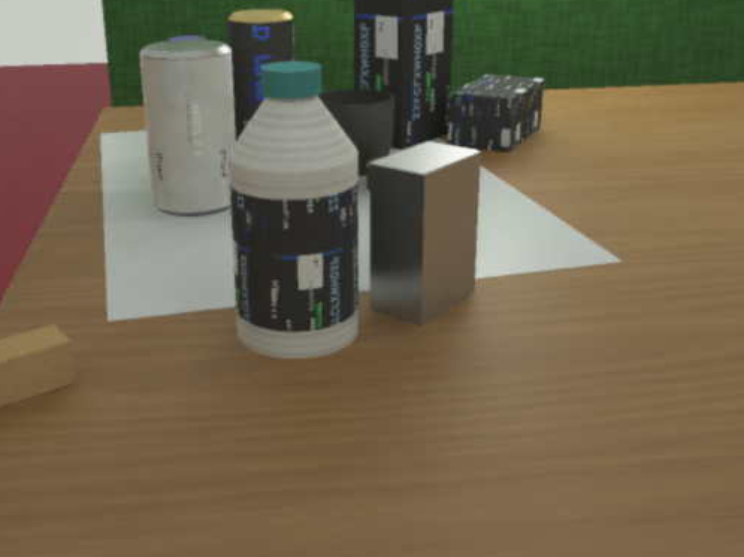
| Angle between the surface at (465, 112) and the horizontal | 90 deg |
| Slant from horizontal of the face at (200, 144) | 90 deg |
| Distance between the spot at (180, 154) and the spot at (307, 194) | 24 centimeters |
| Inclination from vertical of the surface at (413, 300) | 0 deg |
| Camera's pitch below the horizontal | 24 deg |
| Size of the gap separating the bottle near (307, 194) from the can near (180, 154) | 16 centimeters |
